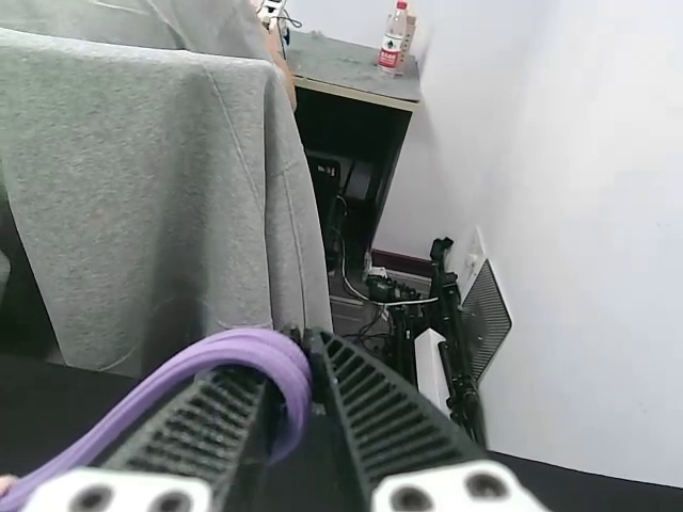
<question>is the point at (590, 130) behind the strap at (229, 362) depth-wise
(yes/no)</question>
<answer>yes</answer>
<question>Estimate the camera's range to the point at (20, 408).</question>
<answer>36.7 cm</answer>
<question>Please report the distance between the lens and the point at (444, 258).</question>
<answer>172.4 cm</answer>
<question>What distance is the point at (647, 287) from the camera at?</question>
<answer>68.8 cm</answer>
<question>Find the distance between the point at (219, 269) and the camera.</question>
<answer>62.0 cm</answer>
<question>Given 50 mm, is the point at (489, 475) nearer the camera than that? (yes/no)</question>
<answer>no</answer>
